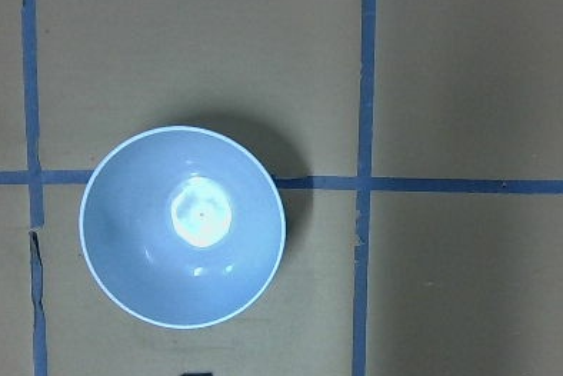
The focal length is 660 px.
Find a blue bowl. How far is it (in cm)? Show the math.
Pixel: (182, 225)
Edges: (136, 135), (226, 317)
Apparent size = sqrt((226 - 136)^2 + (317 - 135)^2) = 203 px
Physical size ≈ 13.5 cm
Depth = focal length * physical size / apparent size = 660 * 13.5 / 203 = 43.9 cm
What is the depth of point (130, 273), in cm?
46.0
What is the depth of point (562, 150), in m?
0.477
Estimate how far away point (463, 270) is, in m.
0.490
